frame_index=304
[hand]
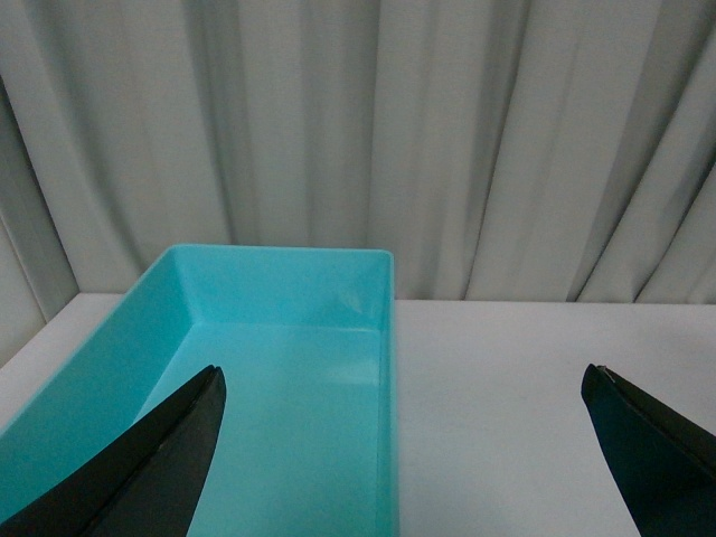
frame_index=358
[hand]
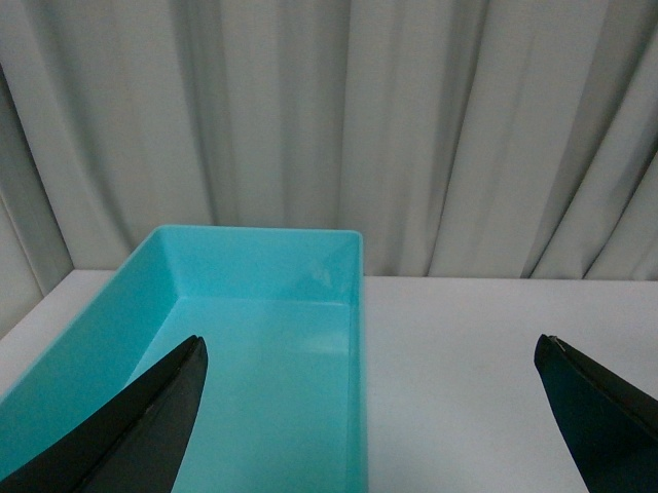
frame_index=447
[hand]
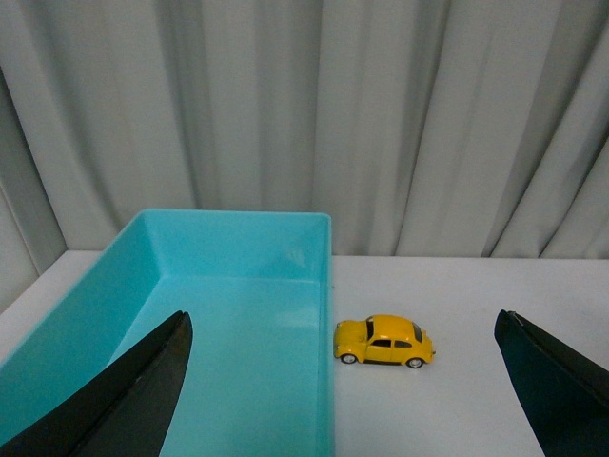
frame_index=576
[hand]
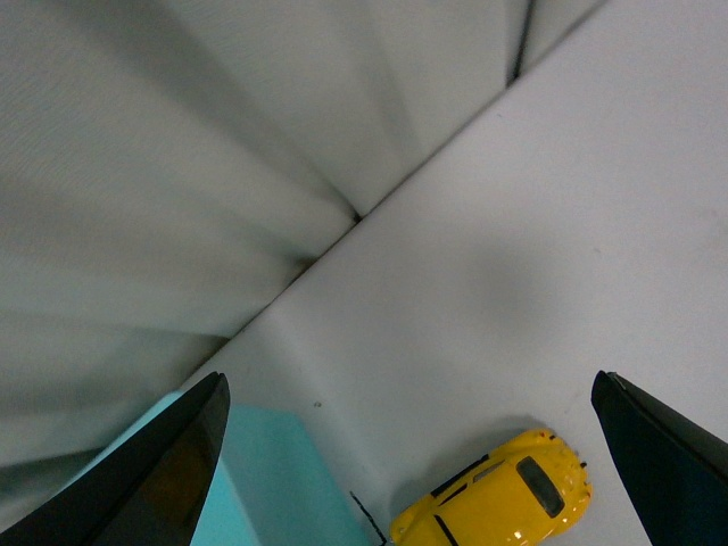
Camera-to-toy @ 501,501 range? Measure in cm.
The toy @ 501,501 sits about 21 cm away.
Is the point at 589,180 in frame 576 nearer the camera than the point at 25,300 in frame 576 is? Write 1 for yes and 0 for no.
0
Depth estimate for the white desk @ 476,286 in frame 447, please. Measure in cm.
Depth: 52 cm.
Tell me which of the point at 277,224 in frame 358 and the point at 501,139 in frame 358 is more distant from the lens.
I think the point at 277,224 in frame 358.
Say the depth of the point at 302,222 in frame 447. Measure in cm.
Approximately 47 cm.
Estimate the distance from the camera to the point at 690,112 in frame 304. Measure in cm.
That's 42 cm.
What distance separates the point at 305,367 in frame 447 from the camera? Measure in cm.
About 39 cm from the camera.
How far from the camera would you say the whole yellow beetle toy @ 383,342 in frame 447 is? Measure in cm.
Roughly 39 cm.
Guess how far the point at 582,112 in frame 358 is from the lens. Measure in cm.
Close to 44 cm.
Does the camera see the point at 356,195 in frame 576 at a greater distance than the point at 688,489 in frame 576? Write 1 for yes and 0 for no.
1
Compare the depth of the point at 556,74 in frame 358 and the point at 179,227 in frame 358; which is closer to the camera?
Pretty sure it's the point at 556,74 in frame 358.
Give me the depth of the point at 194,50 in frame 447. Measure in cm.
The point at 194,50 in frame 447 sits about 42 cm away.
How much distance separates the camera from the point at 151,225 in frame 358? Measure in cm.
Roughly 53 cm from the viewpoint.
